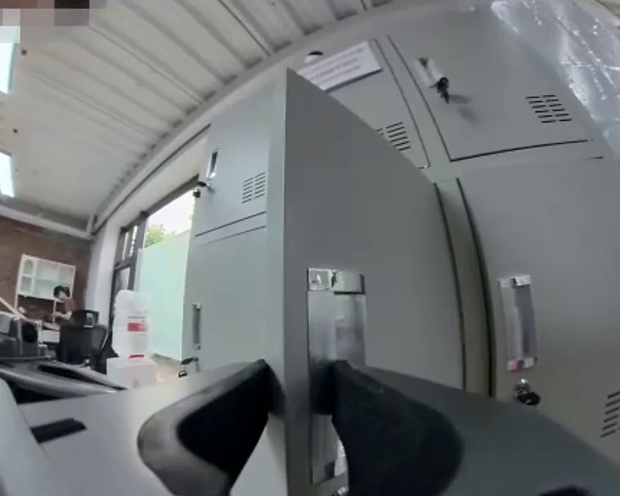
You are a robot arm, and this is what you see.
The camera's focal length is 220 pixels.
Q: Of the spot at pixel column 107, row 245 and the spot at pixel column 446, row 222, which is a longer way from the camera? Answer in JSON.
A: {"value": "spot at pixel column 107, row 245"}
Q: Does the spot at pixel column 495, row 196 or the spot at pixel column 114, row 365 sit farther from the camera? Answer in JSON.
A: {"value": "spot at pixel column 114, row 365"}
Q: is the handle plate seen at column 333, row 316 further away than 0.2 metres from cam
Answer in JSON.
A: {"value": false}
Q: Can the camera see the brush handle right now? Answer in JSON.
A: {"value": false}
